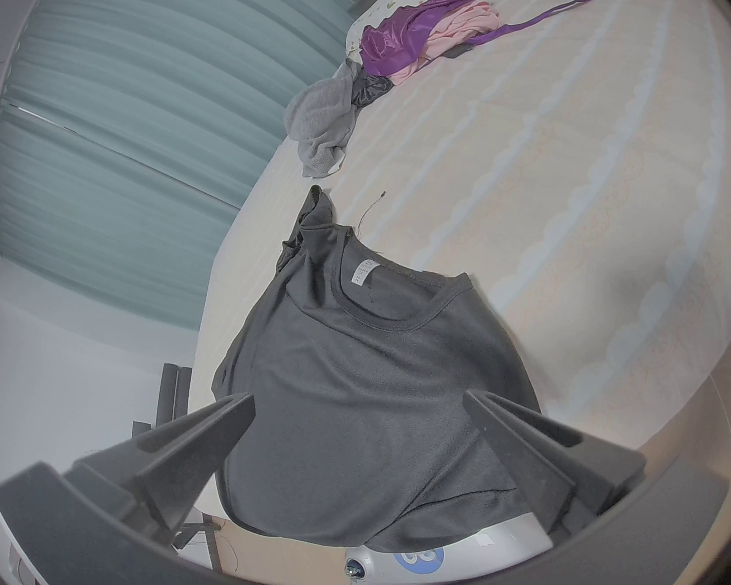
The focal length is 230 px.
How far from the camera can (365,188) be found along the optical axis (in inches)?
11.66

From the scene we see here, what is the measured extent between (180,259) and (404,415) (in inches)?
85.36

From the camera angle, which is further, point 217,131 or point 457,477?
point 217,131

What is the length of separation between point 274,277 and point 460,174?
346mm

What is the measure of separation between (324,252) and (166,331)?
106.69 inches

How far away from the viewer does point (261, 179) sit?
3.443 ft

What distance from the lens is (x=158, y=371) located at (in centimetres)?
179.4

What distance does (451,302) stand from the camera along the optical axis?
0.509 feet

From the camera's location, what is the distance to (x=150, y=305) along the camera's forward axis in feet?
5.856

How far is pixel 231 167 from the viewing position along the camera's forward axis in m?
1.267

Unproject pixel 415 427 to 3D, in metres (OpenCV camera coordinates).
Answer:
(0.036, 0.097, 0.151)

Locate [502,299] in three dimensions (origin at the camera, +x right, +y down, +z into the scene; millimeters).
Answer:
(92, 5, 141)

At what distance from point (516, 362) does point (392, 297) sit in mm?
115

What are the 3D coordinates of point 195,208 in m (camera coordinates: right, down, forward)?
(-1.233, -0.603, 1.353)

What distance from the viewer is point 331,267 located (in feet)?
0.951

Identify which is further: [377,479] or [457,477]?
[377,479]

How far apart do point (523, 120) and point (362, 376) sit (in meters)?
0.278

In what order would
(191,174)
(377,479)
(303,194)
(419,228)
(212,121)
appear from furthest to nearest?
(191,174) → (212,121) → (303,194) → (419,228) → (377,479)

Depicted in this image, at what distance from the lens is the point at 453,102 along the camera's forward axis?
223mm

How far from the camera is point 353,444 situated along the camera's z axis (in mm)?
178

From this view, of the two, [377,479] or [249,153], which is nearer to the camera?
[377,479]

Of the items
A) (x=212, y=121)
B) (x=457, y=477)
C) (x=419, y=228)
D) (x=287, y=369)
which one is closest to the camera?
(x=457, y=477)

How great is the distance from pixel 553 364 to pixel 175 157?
187.7 cm
